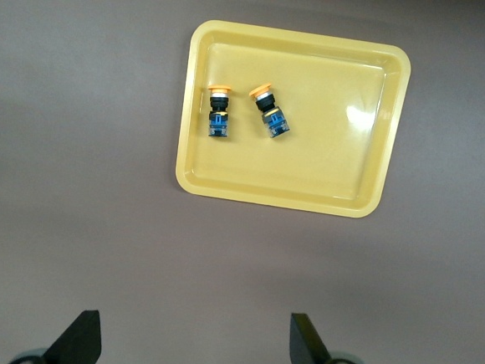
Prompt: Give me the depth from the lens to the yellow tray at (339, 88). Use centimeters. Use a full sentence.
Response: In camera coordinates, the yellow tray at (339, 88) has a depth of 51.3 centimeters.

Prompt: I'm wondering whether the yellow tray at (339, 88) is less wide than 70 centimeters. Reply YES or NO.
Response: YES.

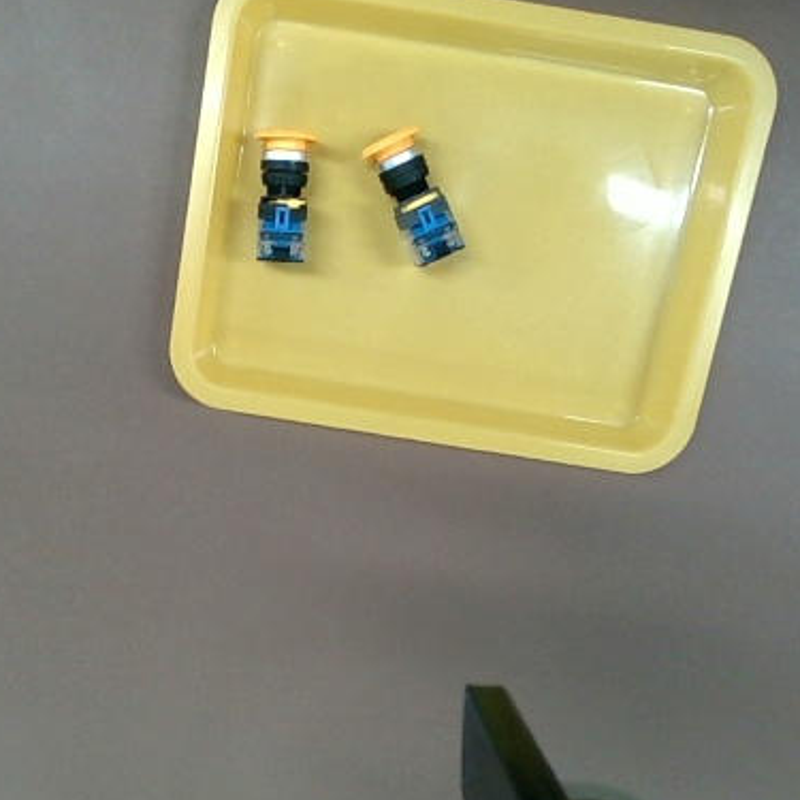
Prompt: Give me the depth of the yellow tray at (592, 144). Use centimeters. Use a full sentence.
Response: In camera coordinates, the yellow tray at (592, 144) has a depth of 51.0 centimeters.

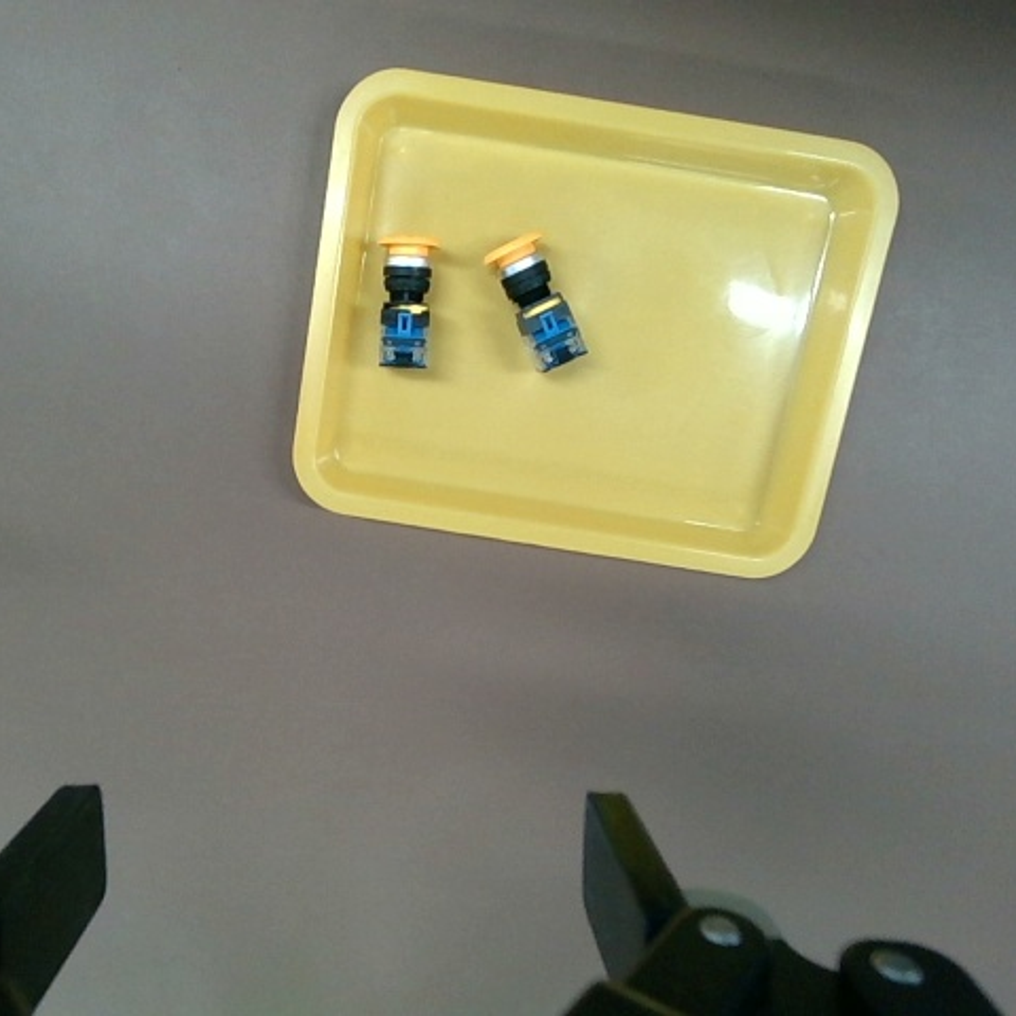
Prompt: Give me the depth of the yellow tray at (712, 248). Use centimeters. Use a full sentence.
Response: In camera coordinates, the yellow tray at (712, 248) has a depth of 50.7 centimeters.

